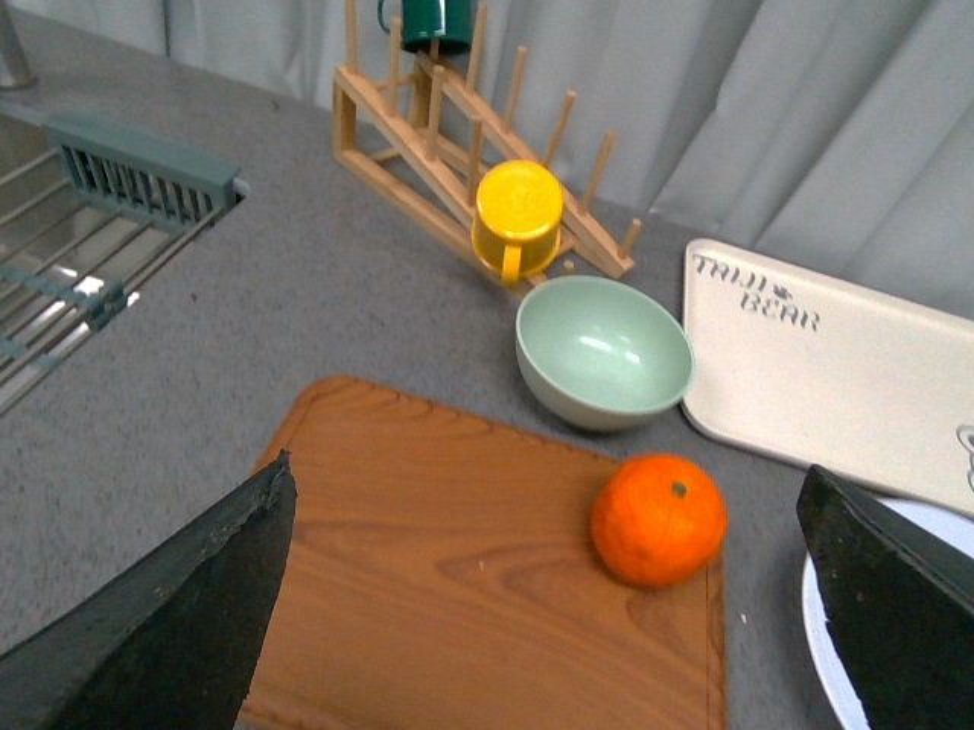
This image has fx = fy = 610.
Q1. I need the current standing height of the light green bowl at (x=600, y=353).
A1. 5.6cm

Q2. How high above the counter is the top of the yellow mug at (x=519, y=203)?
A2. 11.8cm

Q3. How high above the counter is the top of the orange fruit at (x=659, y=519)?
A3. 8.0cm

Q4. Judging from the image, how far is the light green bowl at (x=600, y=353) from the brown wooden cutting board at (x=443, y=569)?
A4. 23.1cm

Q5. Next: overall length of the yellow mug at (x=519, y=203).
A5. 9.6cm

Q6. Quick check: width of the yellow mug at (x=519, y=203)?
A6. 6.4cm

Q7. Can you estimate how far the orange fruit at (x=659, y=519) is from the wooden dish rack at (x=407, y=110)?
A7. 53.1cm

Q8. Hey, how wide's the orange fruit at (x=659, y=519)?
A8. 7.6cm

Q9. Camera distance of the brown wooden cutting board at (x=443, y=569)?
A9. 35.3cm

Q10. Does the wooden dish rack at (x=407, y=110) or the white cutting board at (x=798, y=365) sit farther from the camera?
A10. the wooden dish rack

